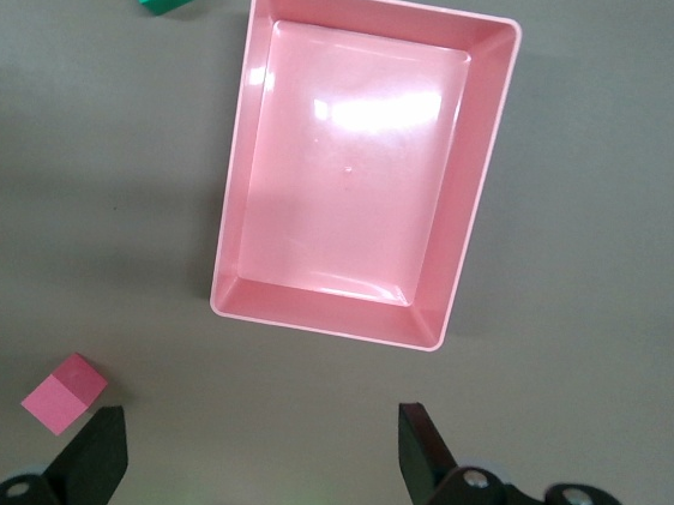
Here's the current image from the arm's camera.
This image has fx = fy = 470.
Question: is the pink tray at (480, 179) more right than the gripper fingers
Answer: Yes.

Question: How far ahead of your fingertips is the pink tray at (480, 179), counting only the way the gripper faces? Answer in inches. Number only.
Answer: 11.4

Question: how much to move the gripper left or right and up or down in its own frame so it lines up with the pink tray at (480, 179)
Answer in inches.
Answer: right: 7.6 / up: 3.4

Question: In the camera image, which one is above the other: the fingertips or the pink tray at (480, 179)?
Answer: The pink tray at (480, 179).

